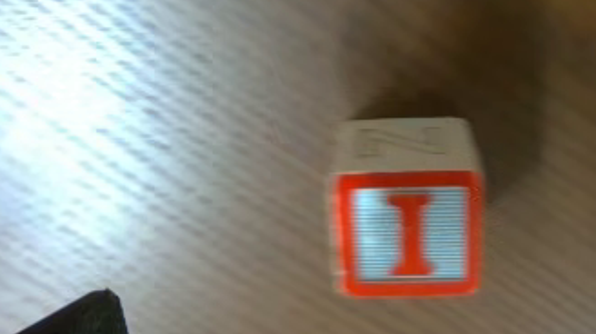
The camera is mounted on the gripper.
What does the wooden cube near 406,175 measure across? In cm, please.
I'd put it at 3.0 cm.
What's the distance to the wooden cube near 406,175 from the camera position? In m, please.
Approximately 0.117 m.
